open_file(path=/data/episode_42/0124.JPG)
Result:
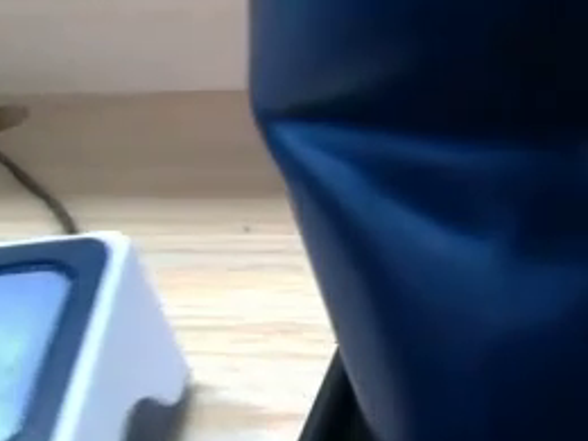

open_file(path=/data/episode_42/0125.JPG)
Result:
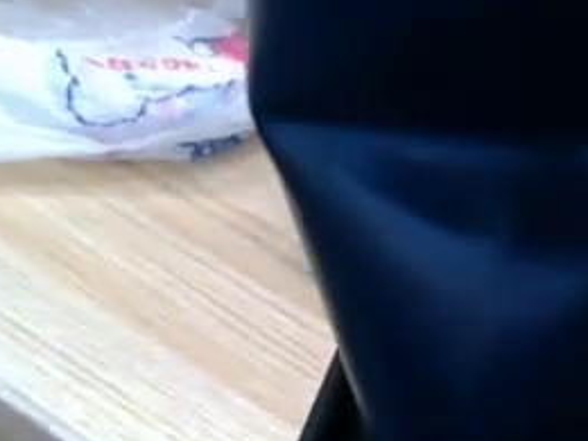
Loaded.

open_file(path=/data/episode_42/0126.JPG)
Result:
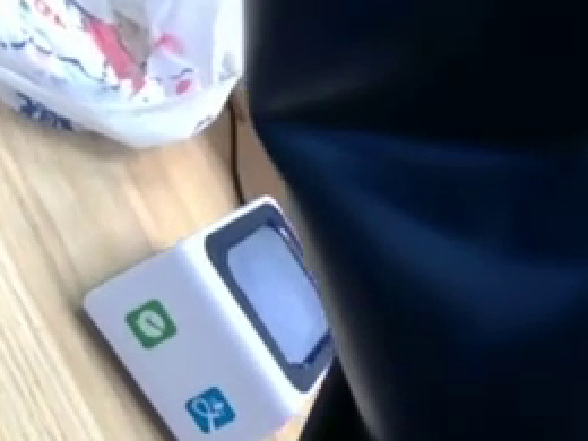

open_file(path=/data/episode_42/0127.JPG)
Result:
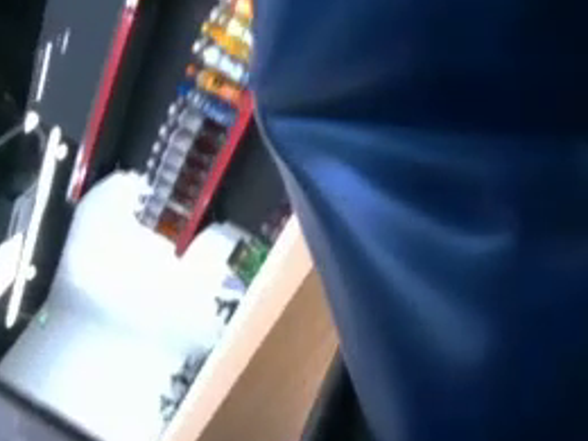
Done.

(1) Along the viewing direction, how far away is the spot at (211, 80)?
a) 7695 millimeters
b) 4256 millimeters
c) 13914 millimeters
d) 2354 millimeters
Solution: d) 2354 millimeters
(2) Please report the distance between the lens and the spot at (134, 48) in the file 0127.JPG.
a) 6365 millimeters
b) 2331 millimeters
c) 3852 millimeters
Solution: b) 2331 millimeters
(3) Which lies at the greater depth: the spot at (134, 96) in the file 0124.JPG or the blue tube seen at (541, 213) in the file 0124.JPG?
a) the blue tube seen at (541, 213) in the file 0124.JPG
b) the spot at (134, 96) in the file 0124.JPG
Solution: b) the spot at (134, 96) in the file 0124.JPG
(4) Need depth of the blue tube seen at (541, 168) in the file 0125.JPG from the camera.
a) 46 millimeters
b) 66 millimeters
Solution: a) 46 millimeters
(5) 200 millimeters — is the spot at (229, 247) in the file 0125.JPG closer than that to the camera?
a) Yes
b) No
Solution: b) No
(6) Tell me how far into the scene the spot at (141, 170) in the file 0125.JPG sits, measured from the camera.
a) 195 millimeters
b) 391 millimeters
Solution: b) 391 millimeters
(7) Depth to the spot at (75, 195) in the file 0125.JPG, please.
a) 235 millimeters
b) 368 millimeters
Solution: b) 368 millimeters
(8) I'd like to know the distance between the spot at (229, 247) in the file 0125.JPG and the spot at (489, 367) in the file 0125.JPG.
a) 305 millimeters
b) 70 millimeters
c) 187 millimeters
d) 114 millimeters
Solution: a) 305 millimeters
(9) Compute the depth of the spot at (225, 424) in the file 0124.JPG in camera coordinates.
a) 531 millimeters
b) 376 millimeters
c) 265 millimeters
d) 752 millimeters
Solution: c) 265 millimeters
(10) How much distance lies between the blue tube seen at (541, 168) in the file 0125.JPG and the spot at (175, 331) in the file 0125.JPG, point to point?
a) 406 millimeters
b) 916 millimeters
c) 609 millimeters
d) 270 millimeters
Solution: d) 270 millimeters
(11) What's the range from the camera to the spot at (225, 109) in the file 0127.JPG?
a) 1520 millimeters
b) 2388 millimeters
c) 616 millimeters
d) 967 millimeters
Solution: b) 2388 millimeters
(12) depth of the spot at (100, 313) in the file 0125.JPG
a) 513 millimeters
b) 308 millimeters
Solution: b) 308 millimeters
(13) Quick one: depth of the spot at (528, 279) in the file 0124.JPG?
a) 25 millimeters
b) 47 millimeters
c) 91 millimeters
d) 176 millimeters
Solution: b) 47 millimeters
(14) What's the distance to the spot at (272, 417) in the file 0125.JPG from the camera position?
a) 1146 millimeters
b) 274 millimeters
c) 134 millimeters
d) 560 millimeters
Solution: b) 274 millimeters
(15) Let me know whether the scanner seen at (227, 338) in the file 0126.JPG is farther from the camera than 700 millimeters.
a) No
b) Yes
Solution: a) No
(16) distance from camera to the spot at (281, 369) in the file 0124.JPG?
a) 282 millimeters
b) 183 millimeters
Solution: a) 282 millimeters
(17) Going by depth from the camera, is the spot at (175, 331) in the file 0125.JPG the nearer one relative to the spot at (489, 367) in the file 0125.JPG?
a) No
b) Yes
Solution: a) No
